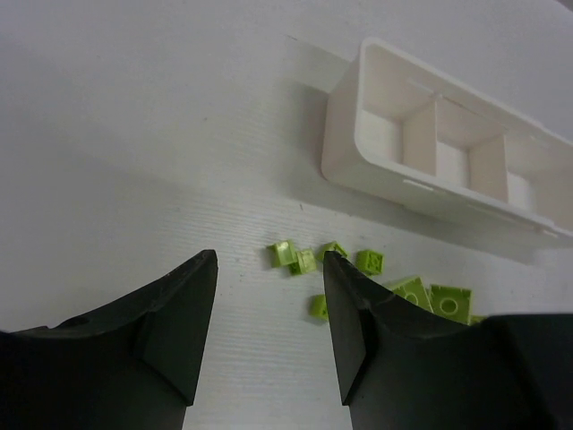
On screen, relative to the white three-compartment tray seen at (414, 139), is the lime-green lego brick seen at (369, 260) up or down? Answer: Down.
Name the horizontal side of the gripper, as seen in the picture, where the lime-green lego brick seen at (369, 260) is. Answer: Right.
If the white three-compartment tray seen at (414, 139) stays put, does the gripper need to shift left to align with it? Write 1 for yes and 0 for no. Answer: 0
